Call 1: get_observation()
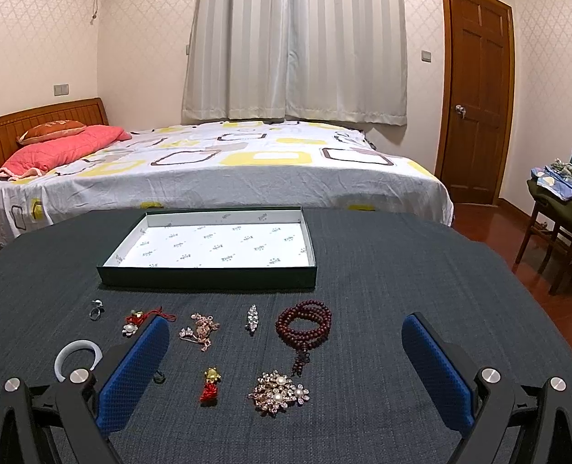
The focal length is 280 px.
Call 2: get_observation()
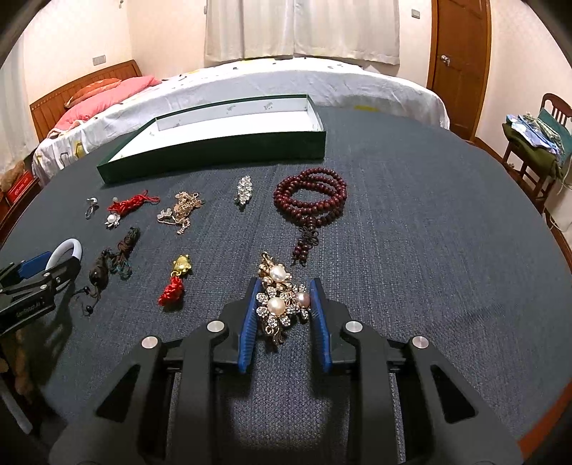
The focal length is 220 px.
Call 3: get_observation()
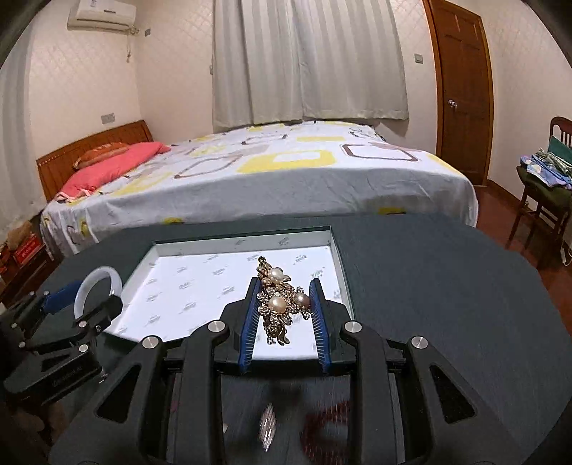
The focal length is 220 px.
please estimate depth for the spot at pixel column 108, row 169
983 mm.
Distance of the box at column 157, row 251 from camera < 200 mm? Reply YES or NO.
NO.
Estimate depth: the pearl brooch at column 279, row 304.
114 mm.
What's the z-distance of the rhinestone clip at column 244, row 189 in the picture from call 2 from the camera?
196 mm.
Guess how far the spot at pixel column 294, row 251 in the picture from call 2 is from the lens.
150 mm.
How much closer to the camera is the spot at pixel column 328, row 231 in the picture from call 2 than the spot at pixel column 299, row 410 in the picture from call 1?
49 mm.
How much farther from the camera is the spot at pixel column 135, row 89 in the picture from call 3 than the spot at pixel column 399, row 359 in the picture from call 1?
1288 mm.
